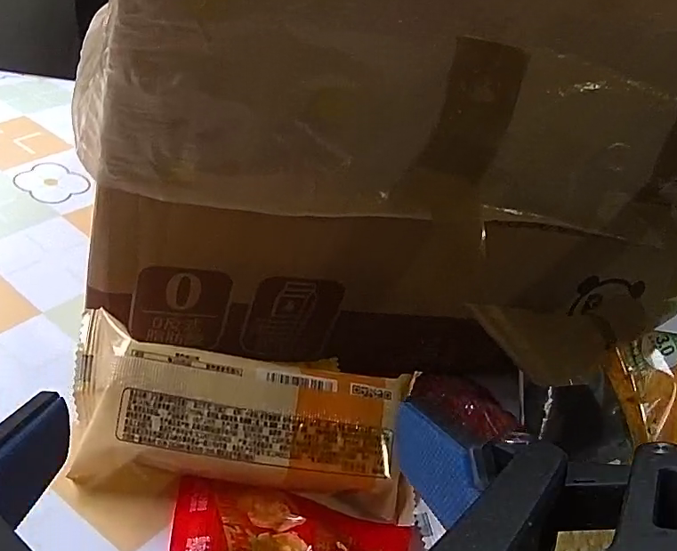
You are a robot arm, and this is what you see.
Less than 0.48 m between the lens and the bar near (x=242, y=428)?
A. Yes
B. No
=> A
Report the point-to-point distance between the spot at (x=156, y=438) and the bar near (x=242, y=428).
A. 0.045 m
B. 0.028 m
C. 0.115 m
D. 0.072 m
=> B
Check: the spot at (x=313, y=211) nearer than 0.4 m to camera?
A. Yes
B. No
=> A
